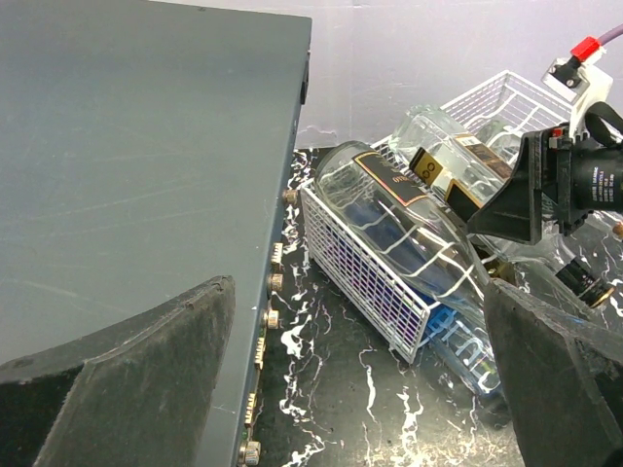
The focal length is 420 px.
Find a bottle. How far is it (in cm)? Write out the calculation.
Location: (376, 198)
Edge pixels: (383, 262), (438, 205)
Span in the image = √((438 − 383)² + (262 − 205)²) = 79 px
Actual span ≈ 7.8 cm
Depth = focal length × actual span ÷ span in the image = 420 × 7.8 ÷ 79 = 41.5 cm
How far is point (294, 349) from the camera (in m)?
0.510
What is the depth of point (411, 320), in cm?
42.6
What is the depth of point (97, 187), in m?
0.246
